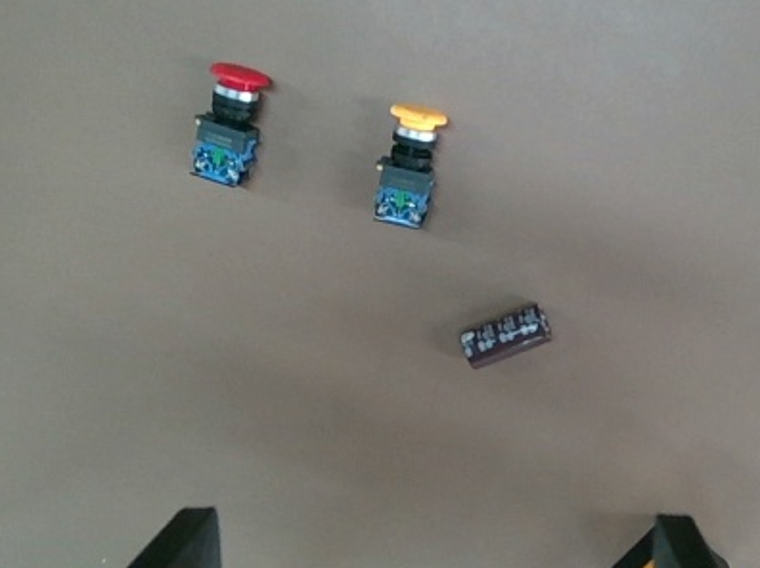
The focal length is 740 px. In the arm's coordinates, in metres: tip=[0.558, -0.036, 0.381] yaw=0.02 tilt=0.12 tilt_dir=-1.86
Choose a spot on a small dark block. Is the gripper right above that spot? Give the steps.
Small dark block: pixel (515, 331)
Spot straight below the gripper: (490, 226)
Offset right in the picture ≈ 0.018 m
Offset up in the picture ≈ -0.073 m
Picture right, in the arm's axes = (cos(yaw), sin(yaw)) = (cos(0.02), sin(0.02)) = (1.000, 0.020)
Picture up, in the arm's axes = (-sin(yaw), cos(yaw)) = (-0.020, 1.000)
Move = offset right × picture right + offset up × picture up = 0.018 × (1.000, 0.020) + (-0.073) × (-0.020, 1.000) = (0.019, -0.073) m
New position = tip + move = (0.558, -0.036) + (0.019, -0.073) = (0.577, -0.109) m
Distance to move = √(0.019² + (-0.073)²) = 0.075 m
Lined up (within 0.02 m)? 0.075 ≥ 0.02, so no
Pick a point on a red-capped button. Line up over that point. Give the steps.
Red-capped button: pixel (234, 77)
Spot straight below the gripper: (490, 226)
Offset right in the picture ≈ -0.166 m
Offset up in the picture ≈ 0.106 m
Picture right, in the arm's axes = (cos(yaw), sin(yaw)) = (cos(0.02), sin(0.02)) = (1.000, 0.020)
Picture up, in the arm's axes = (-sin(yaw), cos(yaw)) = (-0.020, 1.000)
Move = offset right × picture right + offset up × picture up = -0.166 × (1.000, 0.020) + 0.106 × (-0.020, 1.000) = (-0.168, 0.103) m
New position = tip + move = (0.558, -0.036) + (-0.168, 0.103) = (0.390, 0.067) m
Distance to move = √((-0.168)² + 0.103²) = 0.197 m
Lined up already (within 0.02 m)? 0.197 ≥ 0.02, so no
